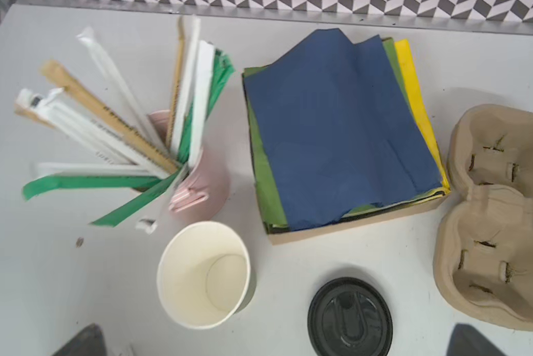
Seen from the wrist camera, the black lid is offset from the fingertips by 95 mm right.
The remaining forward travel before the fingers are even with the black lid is 187 mm.
